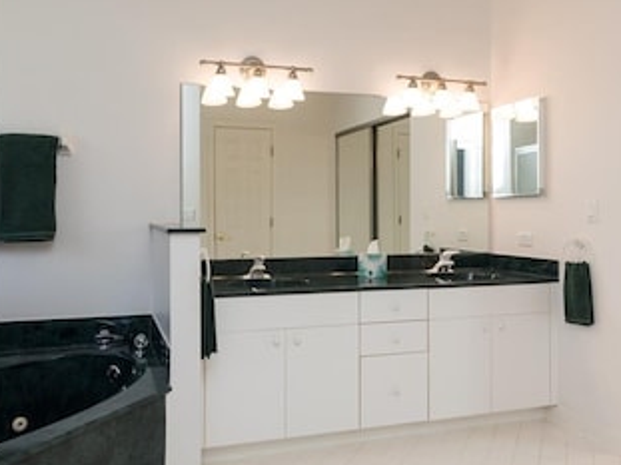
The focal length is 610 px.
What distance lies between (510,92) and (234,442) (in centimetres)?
253

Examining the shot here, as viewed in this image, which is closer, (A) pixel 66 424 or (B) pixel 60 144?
(A) pixel 66 424

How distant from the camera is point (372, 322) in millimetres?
3048

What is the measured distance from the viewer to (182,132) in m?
3.16

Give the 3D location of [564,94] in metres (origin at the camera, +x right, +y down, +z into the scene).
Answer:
(1.35, -0.74, 3.33)

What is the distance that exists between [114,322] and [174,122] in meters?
1.07

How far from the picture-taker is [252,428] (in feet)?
9.30

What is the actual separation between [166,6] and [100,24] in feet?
1.16

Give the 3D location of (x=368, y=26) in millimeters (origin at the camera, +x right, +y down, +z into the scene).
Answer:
(332, -1208, 3564)

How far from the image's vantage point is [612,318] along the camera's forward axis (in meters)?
3.08

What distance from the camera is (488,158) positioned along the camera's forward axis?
3871 mm

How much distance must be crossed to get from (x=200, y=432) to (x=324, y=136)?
5.87 ft

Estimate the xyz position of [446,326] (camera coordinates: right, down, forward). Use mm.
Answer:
(687, 475, 3202)

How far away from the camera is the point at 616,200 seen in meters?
3.01

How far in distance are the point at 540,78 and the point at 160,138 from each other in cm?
213

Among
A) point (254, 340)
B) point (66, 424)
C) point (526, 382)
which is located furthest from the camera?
point (526, 382)

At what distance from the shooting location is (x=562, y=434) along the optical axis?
3.34 m

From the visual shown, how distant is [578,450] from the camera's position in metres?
3.11

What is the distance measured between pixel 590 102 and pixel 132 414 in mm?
2623

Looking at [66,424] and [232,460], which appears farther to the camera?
[232,460]

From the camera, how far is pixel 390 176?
12.0ft

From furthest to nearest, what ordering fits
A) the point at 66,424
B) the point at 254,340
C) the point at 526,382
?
the point at 526,382
the point at 254,340
the point at 66,424
